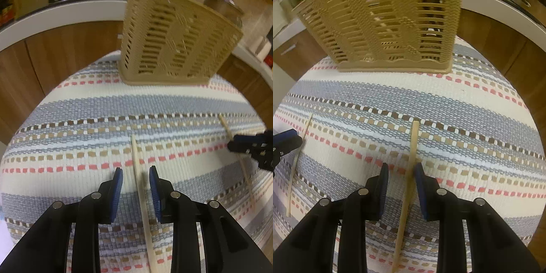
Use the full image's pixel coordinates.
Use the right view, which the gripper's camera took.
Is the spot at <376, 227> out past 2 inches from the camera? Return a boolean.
true
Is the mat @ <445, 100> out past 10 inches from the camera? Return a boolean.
false
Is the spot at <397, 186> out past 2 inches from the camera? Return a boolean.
true
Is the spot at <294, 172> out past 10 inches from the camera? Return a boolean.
false
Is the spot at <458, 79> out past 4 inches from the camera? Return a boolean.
true
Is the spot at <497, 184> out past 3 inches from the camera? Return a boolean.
true
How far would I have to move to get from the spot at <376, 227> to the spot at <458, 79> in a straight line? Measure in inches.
8
